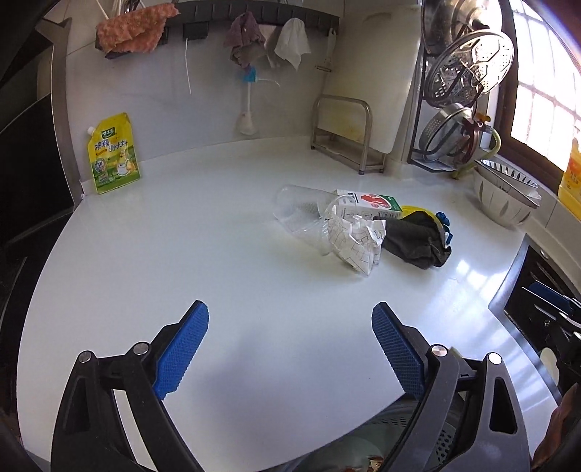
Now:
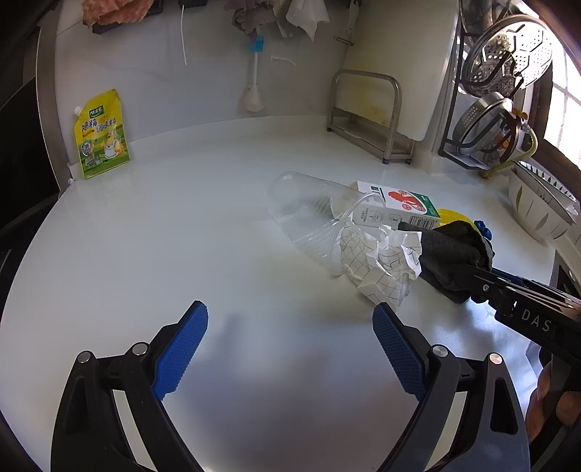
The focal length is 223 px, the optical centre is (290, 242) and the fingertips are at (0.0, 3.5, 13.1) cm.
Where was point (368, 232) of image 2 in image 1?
[344, 219]
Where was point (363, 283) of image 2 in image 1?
[343, 251]
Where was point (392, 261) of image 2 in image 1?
[362, 237]
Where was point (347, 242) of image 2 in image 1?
[332, 227]
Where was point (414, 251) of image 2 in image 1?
[378, 230]
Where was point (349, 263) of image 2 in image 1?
[334, 241]
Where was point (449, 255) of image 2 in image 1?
[410, 234]
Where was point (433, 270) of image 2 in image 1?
[399, 245]
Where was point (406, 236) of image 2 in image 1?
[374, 222]
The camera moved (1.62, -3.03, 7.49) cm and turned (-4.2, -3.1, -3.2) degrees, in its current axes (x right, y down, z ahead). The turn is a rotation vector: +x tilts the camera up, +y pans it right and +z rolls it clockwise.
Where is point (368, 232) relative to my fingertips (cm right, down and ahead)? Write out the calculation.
Same point in image 1: (344, 219)
Lens distortion: small
With the camera's turn undone = (344, 219) rotated by (4.2, 3.1, 3.2) degrees = (359, 205)
Shift in y = 205 - 232 = -27 px
Pixels from centre = 205 - 242 = -37 px
Depth = (focal length × move down - pixels from centre × move ahead) / shift = (223 × (-3.03) - (-37) × 7.49) / (-27) = (-675.69 - (-277.13)) / (-27) = -398.56 / (-27) = 14.8 cm
Right of the camera ≈ 5.4 cm
Down from the camera ≈ -0.7 cm
Offset = (right, down, depth) - fingertips = (5.4, -0.7, 14.8) - (0.0, 3.5, 13.1) = (5.4, -4.2, 1.7) cm
Between the fingers? no
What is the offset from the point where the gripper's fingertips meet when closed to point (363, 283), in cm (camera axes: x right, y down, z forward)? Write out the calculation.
Same point in image 1: (343, 251)
Lens distortion: small
With the camera's turn undone = (343, 251) rotated by (4.2, 3.1, 3.2) degrees = (356, 238)
Shift in y = 238 - 283 = -45 px
Pixels from centre = 238 - 242 = -4 px
Depth = (focal length × move down - pixels from centre × move ahead) / shift = (223 × (-3.03) - (-4) × 7.49) / (-45) = (-675.69 - (-29.96)) / (-45) = -645.73 / (-45) = 14.3 cm
Right of the camera ≈ 4.9 cm
Down from the camera ≈ 2.8 cm
Offset = (right, down, depth) - fingertips = (4.9, 2.8, 14.3) - (0.0, 3.5, 13.1) = (4.9, -0.7, 1.2) cm
Between the fingers? maybe
